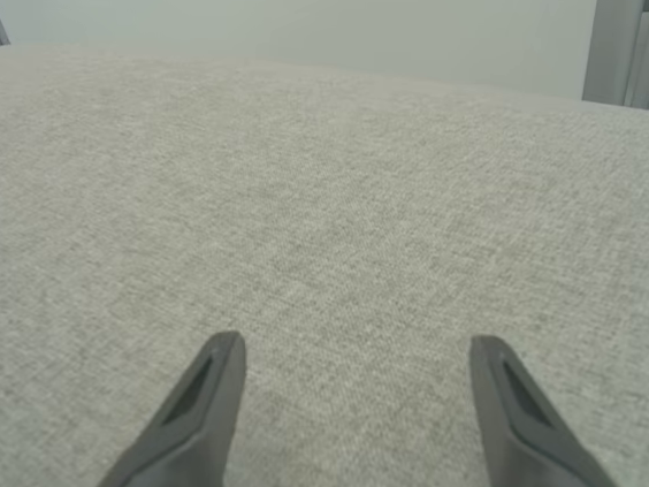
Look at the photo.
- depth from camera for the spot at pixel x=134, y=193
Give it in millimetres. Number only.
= 198
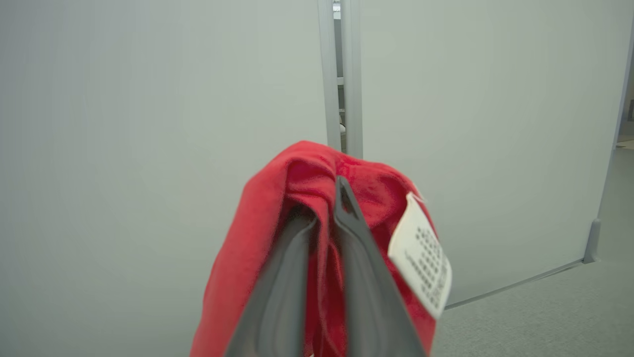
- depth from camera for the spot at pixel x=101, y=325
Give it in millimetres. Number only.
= 491
